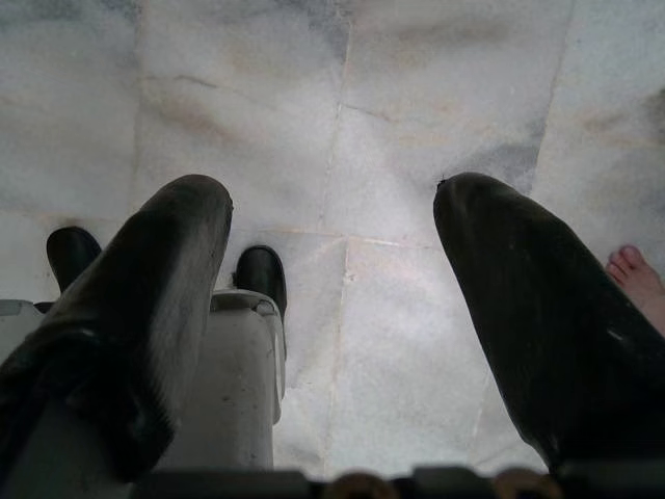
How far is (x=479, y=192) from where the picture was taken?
8.7 centimetres

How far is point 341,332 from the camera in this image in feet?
2.11

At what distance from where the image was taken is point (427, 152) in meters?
0.62

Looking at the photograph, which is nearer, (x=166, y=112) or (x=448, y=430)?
(x=166, y=112)

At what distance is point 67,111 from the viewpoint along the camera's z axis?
0.58 metres

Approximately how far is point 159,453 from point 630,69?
801mm

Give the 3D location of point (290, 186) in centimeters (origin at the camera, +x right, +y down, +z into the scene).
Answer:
(-6.0, -8.1, 61.1)

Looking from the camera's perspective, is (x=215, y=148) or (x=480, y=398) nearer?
(x=215, y=148)

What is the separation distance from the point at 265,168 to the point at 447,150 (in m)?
0.27

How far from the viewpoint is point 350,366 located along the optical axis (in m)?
0.65

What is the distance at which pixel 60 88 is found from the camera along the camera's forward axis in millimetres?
573

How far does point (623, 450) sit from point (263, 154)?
0.58m

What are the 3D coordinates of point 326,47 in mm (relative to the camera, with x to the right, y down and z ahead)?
(-7, -277, 594)

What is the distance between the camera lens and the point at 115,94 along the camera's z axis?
57.9 centimetres

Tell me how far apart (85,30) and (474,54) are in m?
0.55

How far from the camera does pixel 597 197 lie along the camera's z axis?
0.66m

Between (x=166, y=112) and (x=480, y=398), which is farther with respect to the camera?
(x=480, y=398)

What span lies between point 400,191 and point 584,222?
30.4 cm

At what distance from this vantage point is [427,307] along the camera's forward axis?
2.124 ft

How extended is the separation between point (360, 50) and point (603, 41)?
0.37m

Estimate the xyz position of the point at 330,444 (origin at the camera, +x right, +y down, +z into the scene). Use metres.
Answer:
(-0.001, 0.323, 0.666)
